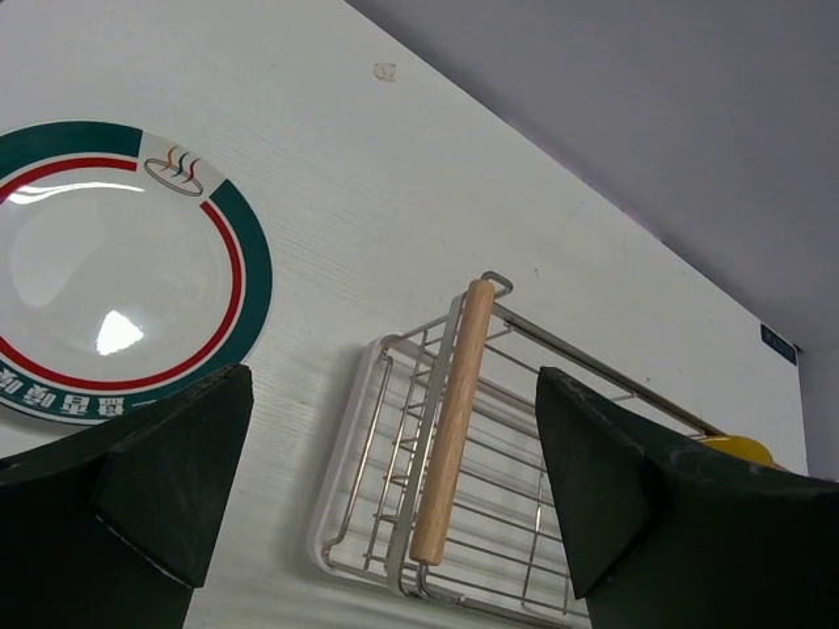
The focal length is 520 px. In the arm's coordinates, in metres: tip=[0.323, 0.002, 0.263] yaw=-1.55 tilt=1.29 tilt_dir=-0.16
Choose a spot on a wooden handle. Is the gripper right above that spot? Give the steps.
Wooden handle: at (447, 452)
Spot straight below the gripper: (203, 451)
Offset right in the image ≈ 0.073 m
Offset up in the image ≈ -0.012 m
Image right, in the arm's axes = (cos(yaw), sin(yaw)) = (cos(-1.55), sin(-1.55)) = (0.021, -1.000)
Image up, in the arm's axes = (-sin(yaw), cos(yaw)) = (1.000, 0.021)
Move = offset right × image right + offset up × image up = 0.073 × (0.021, -1.000) + (-0.012) × (1.000, 0.021) = (-0.010, -0.073) m
Goal = tip + move = (0.323, 0.002) + (-0.010, -0.073) = (0.313, -0.071) m
Length of the move = √((-0.010)² + (-0.073)²) = 0.074 m
Lined up (within 0.02 m)? 0.074 ≥ 0.02, so no
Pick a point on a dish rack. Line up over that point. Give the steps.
Dish rack: at (435, 511)
Spot straight below the gripper: (203, 451)
Offset right in the image ≈ 0.066 m
Offset up in the image ≈ -0.037 m
Image right, in the arm's axes = (cos(yaw), sin(yaw)) = (cos(-1.55), sin(-1.55)) = (0.021, -1.000)
Image up, in the arm's axes = (-sin(yaw), cos(yaw)) = (1.000, 0.021)
Move = offset right × image right + offset up × image up = 0.066 × (0.021, -1.000) + (-0.037) × (1.000, 0.021) = (-0.036, -0.067) m
Goal = tip + move = (0.323, 0.002) + (-0.036, -0.067) = (0.287, -0.065) m
Length of the move = √((-0.036)² + (-0.067)²) = 0.076 m
Lined up before moving (within 0.02 m)? 0.076 ≥ 0.02, so no
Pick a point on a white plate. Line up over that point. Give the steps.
White plate: at (135, 265)
Spot straight below the gripper: (203, 451)
Offset right in the image ≈ -0.064 m
Offset up in the image ≈ 0.117 m
Image right, in the arm's axes = (cos(yaw), sin(yaw)) = (cos(-1.55), sin(-1.55)) = (0.021, -1.000)
Image up, in the arm's axes = (-sin(yaw), cos(yaw)) = (1.000, 0.021)
Move = offset right × image right + offset up × image up = -0.064 × (0.021, -1.000) + 0.117 × (1.000, 0.021) = (0.116, 0.066) m
Goal = tip + move = (0.323, 0.002) + (0.116, 0.066) = (0.439, 0.068) m
Length of the move = √(0.116² + 0.066²) = 0.133 m
Lined up before moving (within 0.02 m)? 0.133 ≥ 0.02, so no
